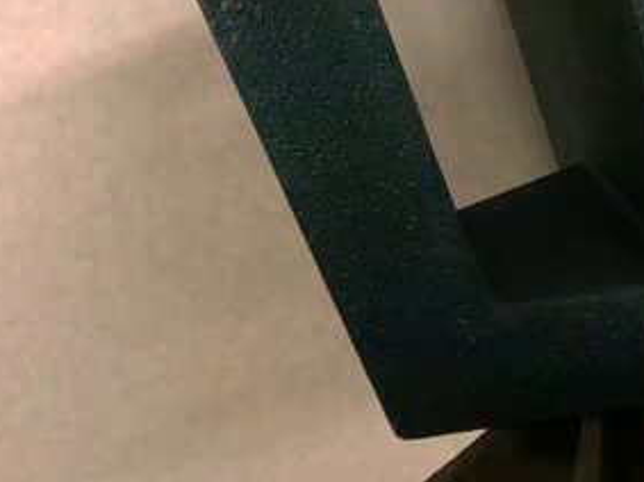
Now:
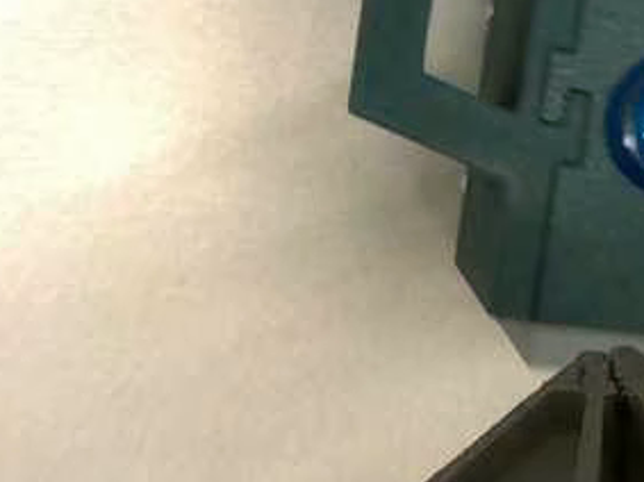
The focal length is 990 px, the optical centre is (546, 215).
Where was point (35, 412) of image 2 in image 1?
out of view
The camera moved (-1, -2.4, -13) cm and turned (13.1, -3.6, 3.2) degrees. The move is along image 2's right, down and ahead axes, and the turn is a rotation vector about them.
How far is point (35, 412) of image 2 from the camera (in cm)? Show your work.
Match in image 1: out of view, so can't triangulate
Depth by eye ≈ 29.2 cm
